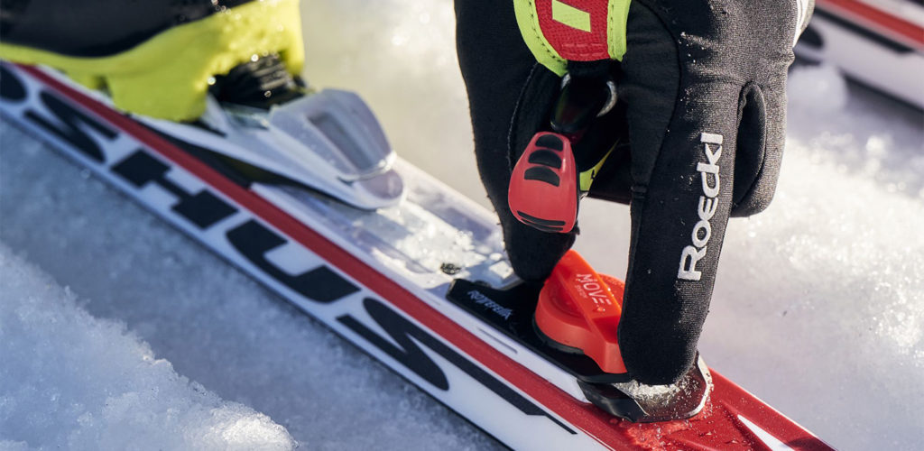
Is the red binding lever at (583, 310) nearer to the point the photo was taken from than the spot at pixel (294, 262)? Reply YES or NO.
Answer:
YES
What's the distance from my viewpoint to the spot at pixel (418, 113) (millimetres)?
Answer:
about 524 mm
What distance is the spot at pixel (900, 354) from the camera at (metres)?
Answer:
about 0.405 m
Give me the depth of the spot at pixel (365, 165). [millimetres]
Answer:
about 434 mm
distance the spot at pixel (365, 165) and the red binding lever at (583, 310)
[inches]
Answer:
about 4.2 in
